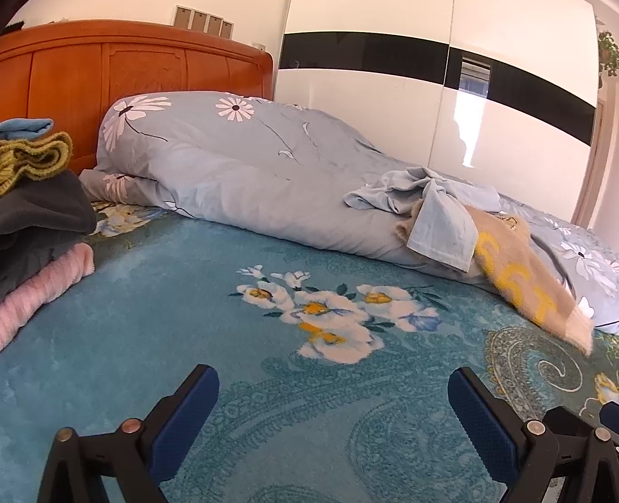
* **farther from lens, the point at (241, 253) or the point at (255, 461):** point at (241, 253)
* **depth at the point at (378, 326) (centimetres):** 26.1
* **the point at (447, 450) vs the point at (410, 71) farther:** point at (410, 71)
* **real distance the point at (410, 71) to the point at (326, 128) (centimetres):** 74.3
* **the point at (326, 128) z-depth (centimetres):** 116.6
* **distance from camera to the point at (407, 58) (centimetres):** 128.9
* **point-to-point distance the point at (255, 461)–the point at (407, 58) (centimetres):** 183.5
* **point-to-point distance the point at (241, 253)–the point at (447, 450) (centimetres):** 33.8
